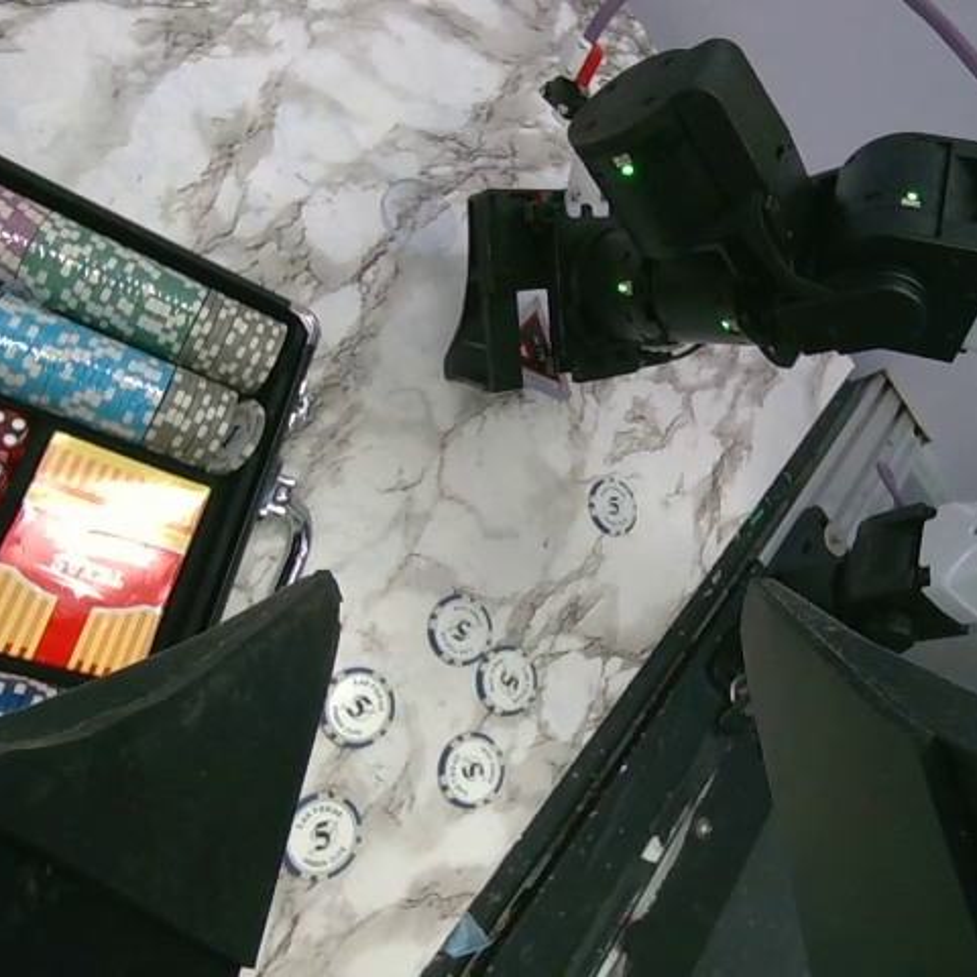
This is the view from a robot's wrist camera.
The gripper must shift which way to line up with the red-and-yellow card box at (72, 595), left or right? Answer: left
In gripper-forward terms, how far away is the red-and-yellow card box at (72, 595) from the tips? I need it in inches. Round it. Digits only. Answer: 4
